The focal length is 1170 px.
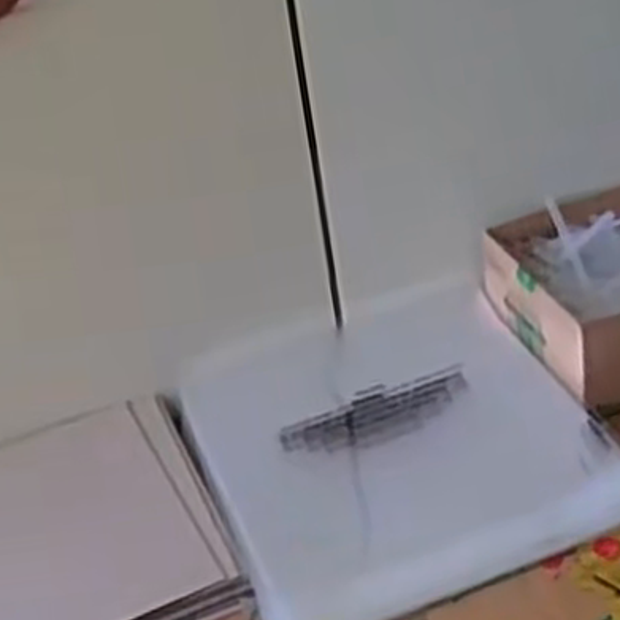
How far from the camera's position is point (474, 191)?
0.73 meters

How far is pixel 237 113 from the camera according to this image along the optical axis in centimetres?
74.3

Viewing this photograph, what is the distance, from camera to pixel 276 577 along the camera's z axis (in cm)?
58.9

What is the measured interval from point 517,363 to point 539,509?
0.349 feet

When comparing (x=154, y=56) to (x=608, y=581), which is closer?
(x=608, y=581)

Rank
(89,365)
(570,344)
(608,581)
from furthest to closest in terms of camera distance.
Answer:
(89,365), (570,344), (608,581)

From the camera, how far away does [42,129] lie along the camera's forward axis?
2.300 ft

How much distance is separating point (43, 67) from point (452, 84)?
9.58 inches

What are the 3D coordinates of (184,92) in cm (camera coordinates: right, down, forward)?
(-7.7, -13.4, 73.3)

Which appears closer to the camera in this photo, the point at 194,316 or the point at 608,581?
the point at 608,581

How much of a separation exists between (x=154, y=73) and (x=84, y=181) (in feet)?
0.26

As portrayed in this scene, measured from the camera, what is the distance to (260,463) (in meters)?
0.66

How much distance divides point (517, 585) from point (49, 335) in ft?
1.04

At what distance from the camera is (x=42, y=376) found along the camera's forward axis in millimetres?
711

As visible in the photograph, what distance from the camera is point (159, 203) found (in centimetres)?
73.7

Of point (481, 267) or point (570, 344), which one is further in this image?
point (481, 267)

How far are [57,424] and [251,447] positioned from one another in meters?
0.12

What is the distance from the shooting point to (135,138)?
727 mm

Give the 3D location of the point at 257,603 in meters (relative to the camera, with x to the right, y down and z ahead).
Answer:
(-0.026, 0.145, 0.579)

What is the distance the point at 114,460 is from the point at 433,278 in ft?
0.75

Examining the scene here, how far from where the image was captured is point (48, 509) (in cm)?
67.4

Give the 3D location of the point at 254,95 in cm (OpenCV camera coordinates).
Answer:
(-3.4, -13.5, 74.2)

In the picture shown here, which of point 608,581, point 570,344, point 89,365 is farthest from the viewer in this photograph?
point 89,365
